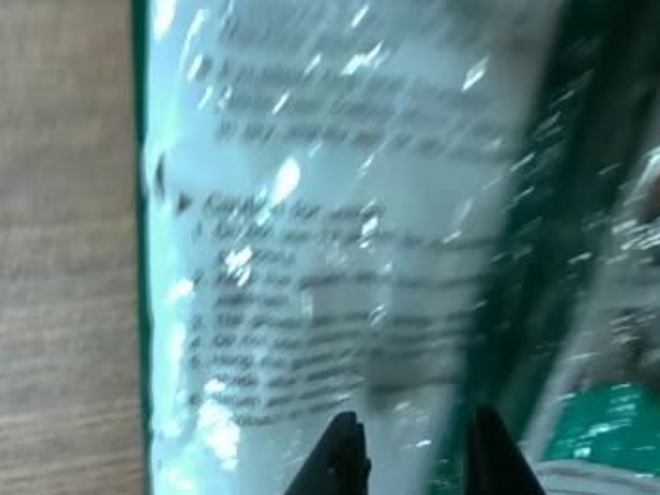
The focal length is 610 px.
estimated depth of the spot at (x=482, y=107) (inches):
3.4
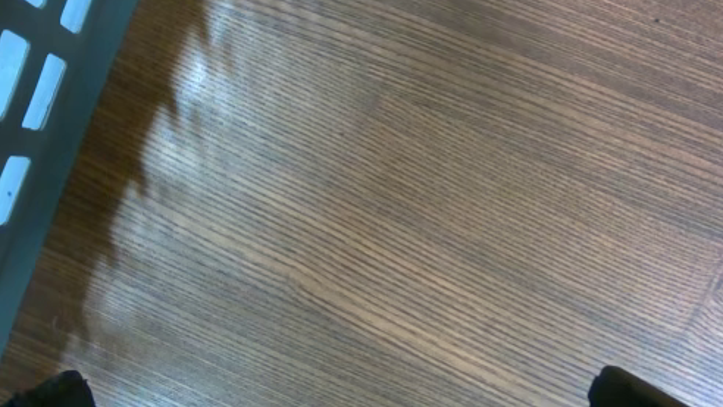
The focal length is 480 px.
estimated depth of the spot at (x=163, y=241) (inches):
8.4
